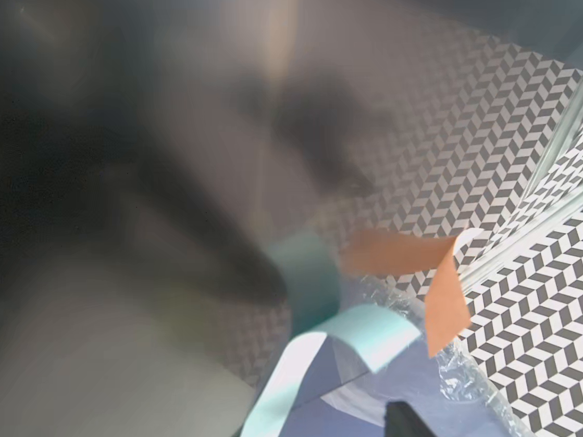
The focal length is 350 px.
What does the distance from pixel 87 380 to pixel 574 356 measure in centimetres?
87.8

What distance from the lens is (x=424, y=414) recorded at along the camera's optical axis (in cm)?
34.6

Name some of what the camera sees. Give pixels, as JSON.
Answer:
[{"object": "pale blue tape strip", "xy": [359, 335]}, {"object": "note", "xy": [440, 303]}]

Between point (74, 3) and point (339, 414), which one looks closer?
point (74, 3)

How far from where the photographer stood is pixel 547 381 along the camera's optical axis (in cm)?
70.2

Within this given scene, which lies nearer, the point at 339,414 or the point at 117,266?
the point at 117,266

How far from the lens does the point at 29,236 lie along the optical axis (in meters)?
0.03

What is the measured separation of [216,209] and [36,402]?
29mm

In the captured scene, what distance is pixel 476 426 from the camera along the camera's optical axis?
0.34 meters

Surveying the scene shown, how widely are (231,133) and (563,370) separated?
0.86 m

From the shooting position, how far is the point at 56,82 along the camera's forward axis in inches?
0.94

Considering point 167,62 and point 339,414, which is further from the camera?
point 339,414

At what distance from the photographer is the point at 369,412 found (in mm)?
357

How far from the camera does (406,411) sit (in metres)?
0.09

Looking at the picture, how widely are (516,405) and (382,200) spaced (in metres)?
0.82

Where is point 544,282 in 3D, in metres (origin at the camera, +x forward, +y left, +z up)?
(0.769, -0.507, -0.118)

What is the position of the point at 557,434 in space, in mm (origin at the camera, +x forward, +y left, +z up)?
(667, -455, -348)

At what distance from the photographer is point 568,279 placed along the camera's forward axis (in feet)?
2.48
